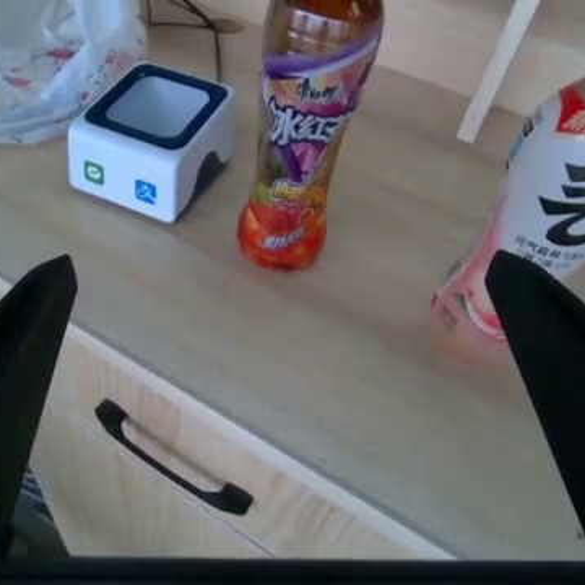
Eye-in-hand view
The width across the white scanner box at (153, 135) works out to 11.7 centimetres.
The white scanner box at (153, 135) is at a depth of 38.5 centimetres.
